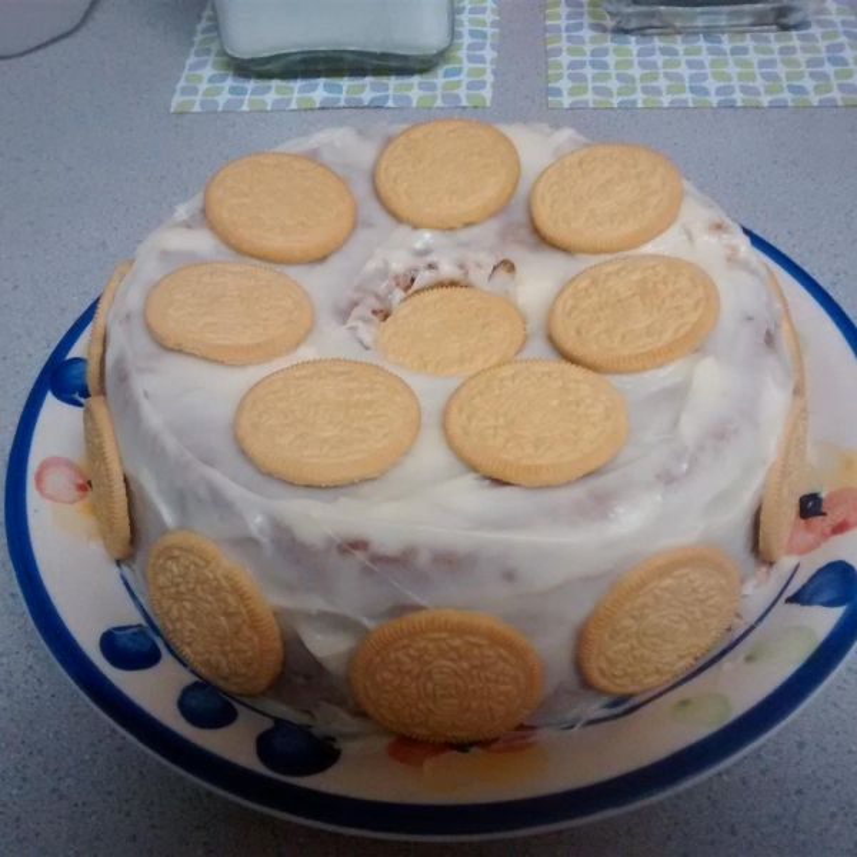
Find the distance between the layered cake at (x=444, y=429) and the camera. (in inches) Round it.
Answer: Roughly 16 in from the viewpoint.
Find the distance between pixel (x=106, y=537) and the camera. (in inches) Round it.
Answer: Roughly 18 in from the viewpoint.
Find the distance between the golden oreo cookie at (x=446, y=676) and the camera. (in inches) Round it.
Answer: Roughly 16 in from the viewpoint.
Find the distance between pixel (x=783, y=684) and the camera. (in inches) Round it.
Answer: Roughly 16 in from the viewpoint.
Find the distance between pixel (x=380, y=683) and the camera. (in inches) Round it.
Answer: Roughly 16 in from the viewpoint.
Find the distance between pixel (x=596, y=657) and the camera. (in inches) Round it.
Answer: Roughly 16 in from the viewpoint.
